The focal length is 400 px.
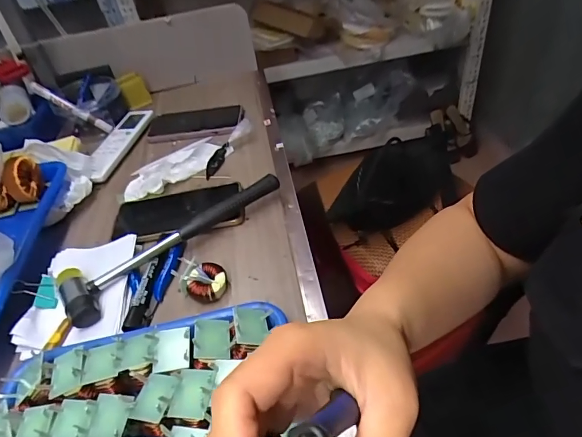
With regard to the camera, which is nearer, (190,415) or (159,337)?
(190,415)

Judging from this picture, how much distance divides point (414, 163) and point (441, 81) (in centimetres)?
98.0

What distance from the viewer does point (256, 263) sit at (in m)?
0.440

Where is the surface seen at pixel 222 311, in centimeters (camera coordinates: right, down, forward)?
(-6.3, 8.5, 36.8)

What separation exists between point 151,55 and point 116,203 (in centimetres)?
46.5

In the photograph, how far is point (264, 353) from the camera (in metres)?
0.162

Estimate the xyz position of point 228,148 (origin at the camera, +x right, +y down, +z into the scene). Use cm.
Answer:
(-9.3, -10.4, 59.7)

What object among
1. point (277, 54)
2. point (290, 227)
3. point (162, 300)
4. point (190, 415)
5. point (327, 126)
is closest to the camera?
point (190, 415)

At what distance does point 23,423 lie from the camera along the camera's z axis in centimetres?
30.3

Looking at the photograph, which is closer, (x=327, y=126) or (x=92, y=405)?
(x=92, y=405)

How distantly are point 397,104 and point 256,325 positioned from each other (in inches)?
54.63

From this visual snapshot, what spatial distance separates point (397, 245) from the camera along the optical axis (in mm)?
705

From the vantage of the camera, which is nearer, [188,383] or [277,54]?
[188,383]

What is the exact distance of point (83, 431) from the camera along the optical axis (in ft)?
0.944

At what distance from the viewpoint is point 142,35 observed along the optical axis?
2.565 ft

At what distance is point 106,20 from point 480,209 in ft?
4.367

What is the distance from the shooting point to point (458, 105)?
1607 millimetres

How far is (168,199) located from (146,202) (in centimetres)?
3.0

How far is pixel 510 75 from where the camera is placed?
4.764 ft

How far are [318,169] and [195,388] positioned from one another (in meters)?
1.317

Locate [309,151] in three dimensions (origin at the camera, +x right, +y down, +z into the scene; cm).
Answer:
(6.9, -25.8, 156.6)

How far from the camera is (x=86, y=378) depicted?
32.0 cm

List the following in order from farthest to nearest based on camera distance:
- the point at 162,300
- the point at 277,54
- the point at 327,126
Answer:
the point at 327,126 → the point at 277,54 → the point at 162,300
